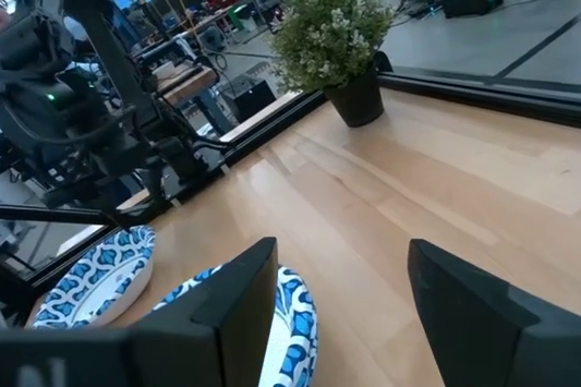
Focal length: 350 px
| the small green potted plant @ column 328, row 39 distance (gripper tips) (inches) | 15.5 |
